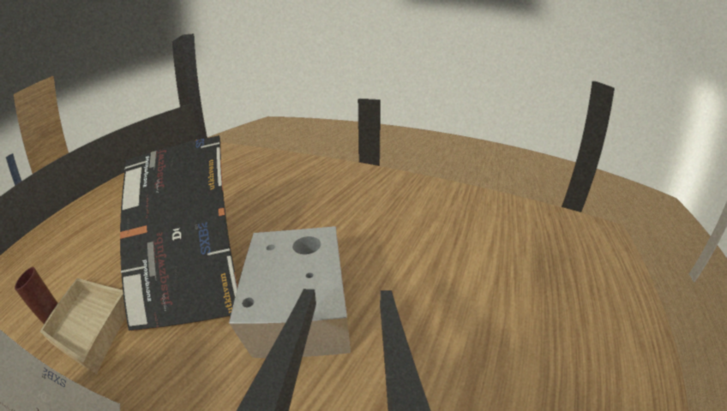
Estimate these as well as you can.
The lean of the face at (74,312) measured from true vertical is 89°.
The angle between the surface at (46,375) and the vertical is 25°.
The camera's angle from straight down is 59°.
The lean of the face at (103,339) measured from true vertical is 0°.
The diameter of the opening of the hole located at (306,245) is 0.024m.
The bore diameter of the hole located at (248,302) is 0.009m.
